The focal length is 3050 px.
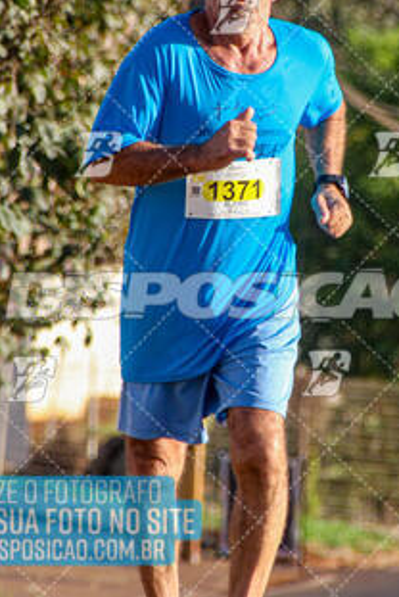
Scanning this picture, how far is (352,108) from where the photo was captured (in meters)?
44.0

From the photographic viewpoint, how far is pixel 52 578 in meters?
23.8

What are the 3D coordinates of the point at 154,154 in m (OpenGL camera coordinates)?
(-0.12, 0.40, -8.40)

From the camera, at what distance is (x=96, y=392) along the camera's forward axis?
40647 mm

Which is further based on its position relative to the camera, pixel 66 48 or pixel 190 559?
pixel 190 559

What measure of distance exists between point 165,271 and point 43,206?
596cm

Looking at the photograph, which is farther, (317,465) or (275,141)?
(317,465)

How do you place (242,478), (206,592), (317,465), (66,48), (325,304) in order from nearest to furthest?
(242,478), (66,48), (206,592), (325,304), (317,465)

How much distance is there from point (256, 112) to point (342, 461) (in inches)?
1342

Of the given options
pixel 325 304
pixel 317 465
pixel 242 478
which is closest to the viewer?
pixel 242 478

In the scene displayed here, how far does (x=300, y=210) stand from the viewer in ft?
148

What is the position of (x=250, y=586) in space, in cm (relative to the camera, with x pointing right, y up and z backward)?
(14, -80, -854)

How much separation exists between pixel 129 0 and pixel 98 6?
515 millimetres

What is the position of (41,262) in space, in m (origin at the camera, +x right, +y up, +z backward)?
(-0.83, 0.19, -16.01)

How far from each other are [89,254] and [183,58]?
7567mm

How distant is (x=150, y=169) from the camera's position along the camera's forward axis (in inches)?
331

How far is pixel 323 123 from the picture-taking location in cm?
930

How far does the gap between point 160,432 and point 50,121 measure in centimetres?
583

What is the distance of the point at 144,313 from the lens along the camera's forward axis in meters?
8.47

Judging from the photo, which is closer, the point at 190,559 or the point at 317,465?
the point at 190,559

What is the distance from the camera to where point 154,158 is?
8.40m

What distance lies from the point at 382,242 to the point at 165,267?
35.6m

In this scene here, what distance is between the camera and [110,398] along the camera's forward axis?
135 feet
